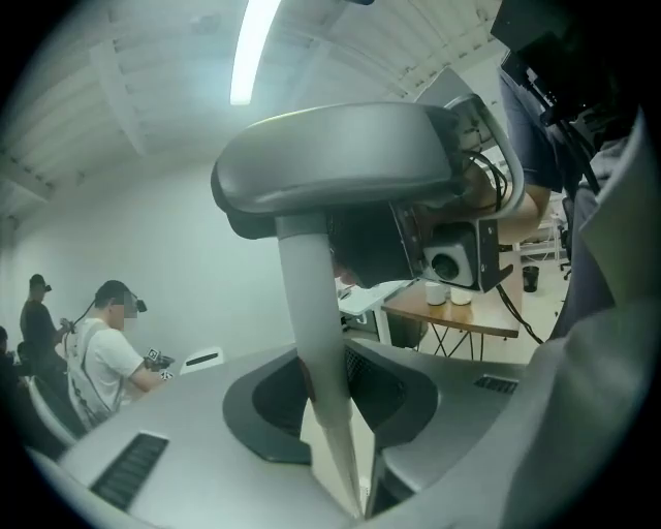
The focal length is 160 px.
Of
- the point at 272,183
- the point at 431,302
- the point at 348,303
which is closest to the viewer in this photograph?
the point at 272,183

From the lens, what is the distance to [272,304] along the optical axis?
5.412 feet

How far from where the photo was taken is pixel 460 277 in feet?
0.302

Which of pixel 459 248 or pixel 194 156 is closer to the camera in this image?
pixel 459 248

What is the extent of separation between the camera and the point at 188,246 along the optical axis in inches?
49.46

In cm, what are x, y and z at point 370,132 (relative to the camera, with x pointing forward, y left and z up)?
(7.7, -2.7, 7.7)

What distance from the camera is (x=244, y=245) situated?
5.096 ft

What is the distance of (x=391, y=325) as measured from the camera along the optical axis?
1.315 m

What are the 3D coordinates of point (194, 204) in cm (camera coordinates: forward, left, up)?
(130.7, 139.0, 58.7)

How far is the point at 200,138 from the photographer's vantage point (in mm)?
1320

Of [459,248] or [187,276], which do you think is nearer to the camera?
[459,248]

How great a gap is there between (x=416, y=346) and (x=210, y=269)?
7.019ft

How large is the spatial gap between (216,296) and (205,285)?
15.4 centimetres

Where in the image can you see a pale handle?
[310, 300]

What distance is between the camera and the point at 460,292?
509 millimetres

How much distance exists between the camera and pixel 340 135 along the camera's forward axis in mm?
77

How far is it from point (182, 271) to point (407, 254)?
1839 mm

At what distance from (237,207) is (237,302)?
170.9 centimetres
